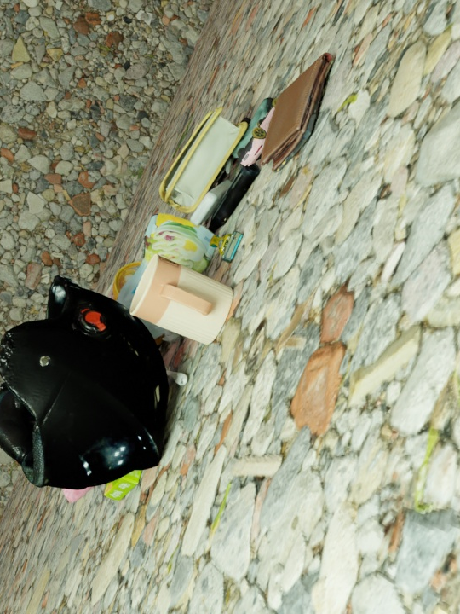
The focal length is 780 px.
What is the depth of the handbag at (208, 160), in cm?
125.1
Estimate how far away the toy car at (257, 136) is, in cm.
108.2
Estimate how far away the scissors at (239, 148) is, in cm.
123.6
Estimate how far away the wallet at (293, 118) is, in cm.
96.3
